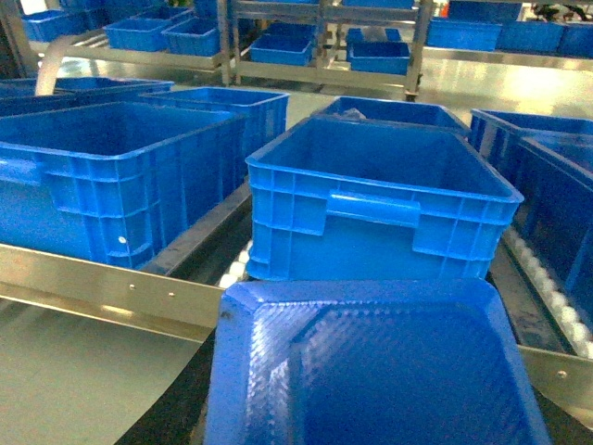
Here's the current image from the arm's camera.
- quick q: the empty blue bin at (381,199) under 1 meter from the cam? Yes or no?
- Yes.
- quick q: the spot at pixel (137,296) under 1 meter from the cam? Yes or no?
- Yes.
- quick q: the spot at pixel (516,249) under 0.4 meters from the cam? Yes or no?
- No.
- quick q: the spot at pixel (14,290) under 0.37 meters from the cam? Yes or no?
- No.
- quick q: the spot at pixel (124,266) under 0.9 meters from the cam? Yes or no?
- Yes.
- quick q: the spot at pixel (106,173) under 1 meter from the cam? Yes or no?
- Yes.
